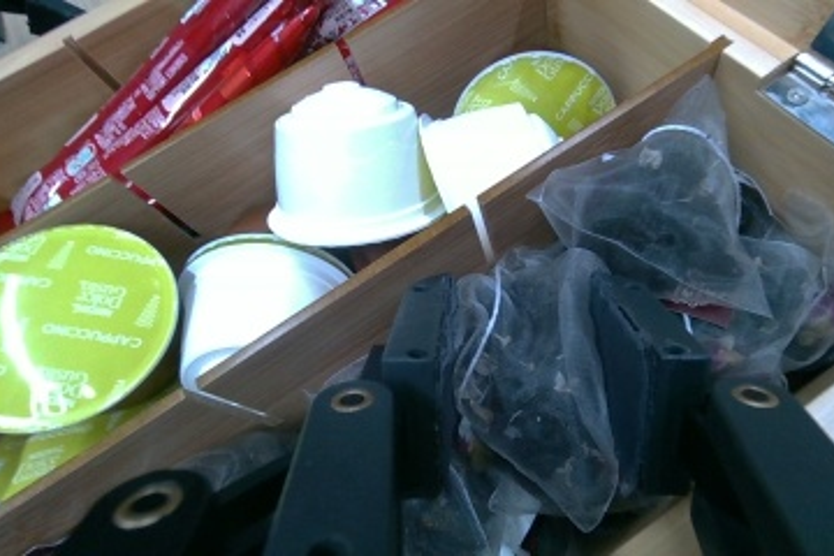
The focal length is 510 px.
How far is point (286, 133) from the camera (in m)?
0.129
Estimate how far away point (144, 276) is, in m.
0.127
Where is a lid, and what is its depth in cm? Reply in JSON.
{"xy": [82, 281], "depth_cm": 12.4}
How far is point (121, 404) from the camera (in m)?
0.117
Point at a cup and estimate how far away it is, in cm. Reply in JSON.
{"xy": [355, 188], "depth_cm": 12.6}
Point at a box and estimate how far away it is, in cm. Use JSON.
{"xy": [654, 42], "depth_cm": 13.1}
